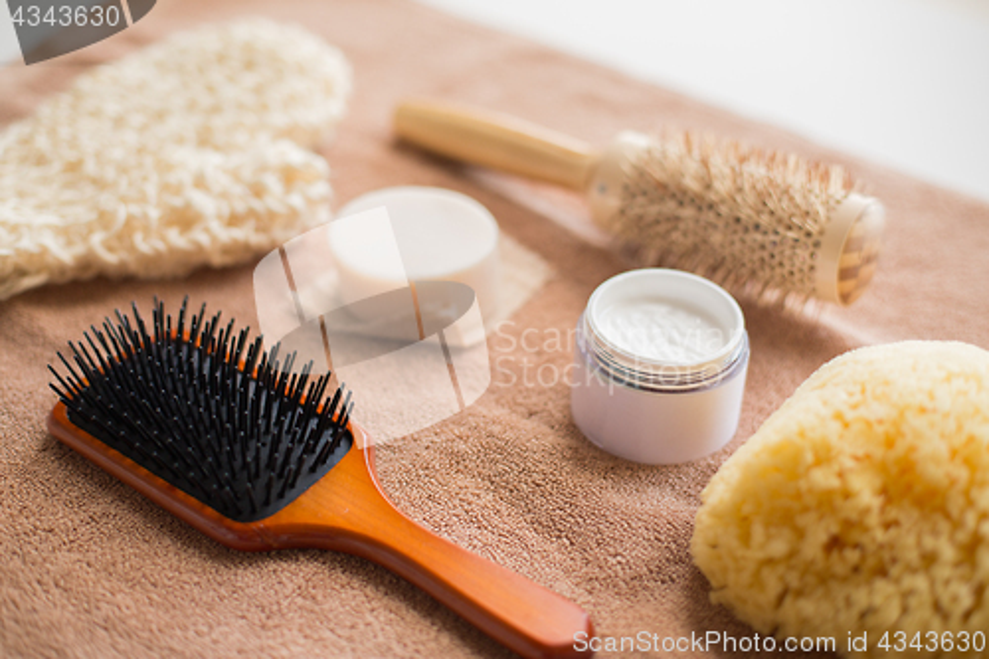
- Quick check: the white cream jar wider than 34 mm?
A. Yes
B. No
- A.
- Can you estimate how wide the wooden hair brush near x=687, y=200 actually is?
A. 100 mm
B. 54 mm
- B.
- What is the true length of the wooden hair brush near x=687, y=200, not its size in pixels?
A. 751 mm
B. 390 mm
C. 1446 mm
D. 203 mm
- D.
- Can the hand, opened 100 mm, get around the black brush cushion?
A. Yes
B. No
- A.
